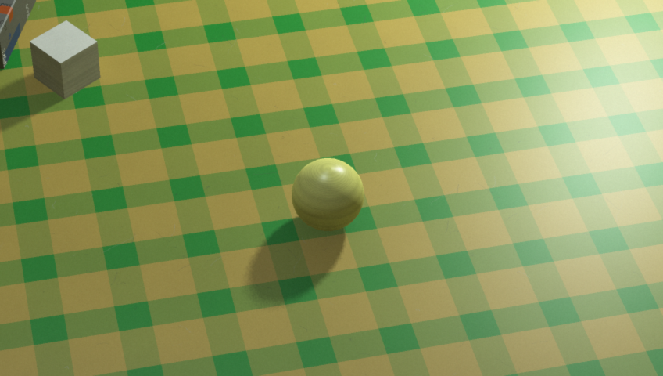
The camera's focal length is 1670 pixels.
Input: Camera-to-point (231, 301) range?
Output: about 0.887 meters
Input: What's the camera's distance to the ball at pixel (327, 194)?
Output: about 0.898 meters
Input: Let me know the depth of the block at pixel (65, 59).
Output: about 0.980 meters
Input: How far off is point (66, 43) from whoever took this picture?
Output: about 0.991 meters
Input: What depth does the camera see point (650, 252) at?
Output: about 0.922 meters
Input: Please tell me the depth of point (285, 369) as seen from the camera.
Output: about 0.856 meters
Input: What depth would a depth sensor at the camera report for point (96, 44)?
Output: about 0.994 meters
